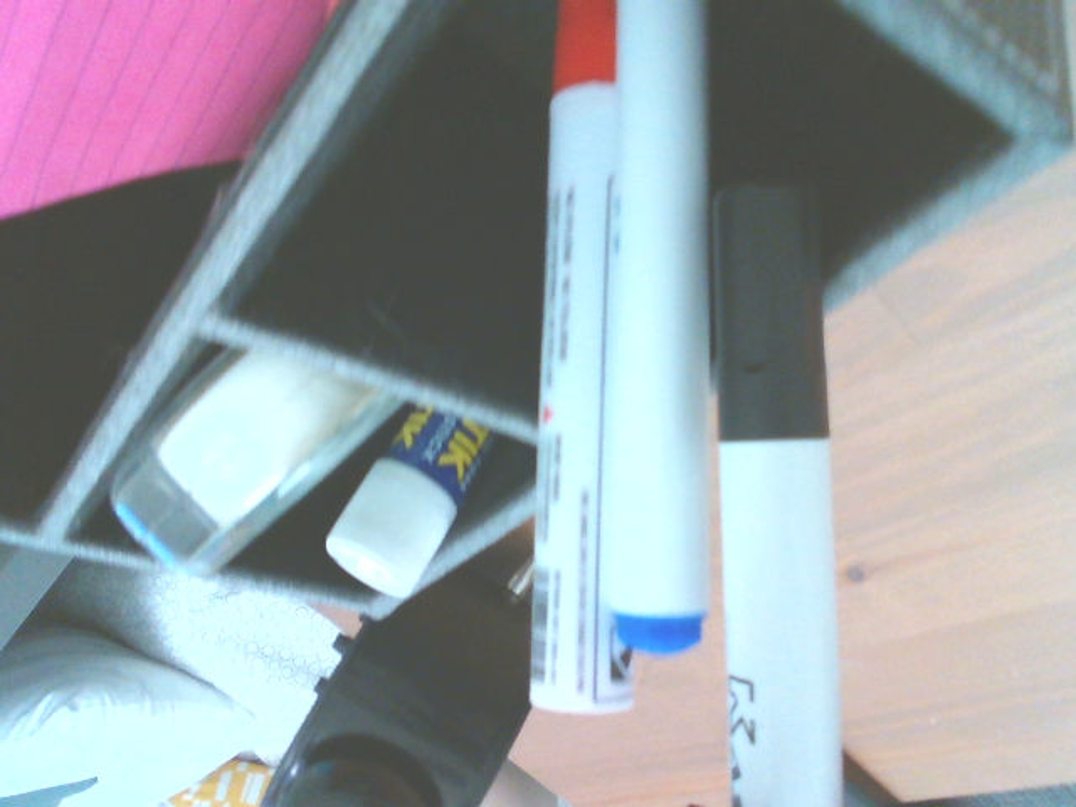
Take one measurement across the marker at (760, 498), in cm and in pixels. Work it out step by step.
Actual size ≈ 1.3 cm
Edges: (721, 500), (832, 495)
Apparent size = √((832 - 721)² + (500 - 495)²) = 111 px
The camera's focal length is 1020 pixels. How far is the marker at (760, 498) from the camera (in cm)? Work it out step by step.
Distance = focal length · actual size / apparent size = 1020 · 1.3 / 111 = 11.9 cm
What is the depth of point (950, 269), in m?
0.213
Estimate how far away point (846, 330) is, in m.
0.231
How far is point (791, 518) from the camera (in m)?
0.122
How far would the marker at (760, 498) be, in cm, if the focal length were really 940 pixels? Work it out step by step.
Distance = focal length · actual size / apparent size = 940 · 1.3 / 111 = 11.0 cm
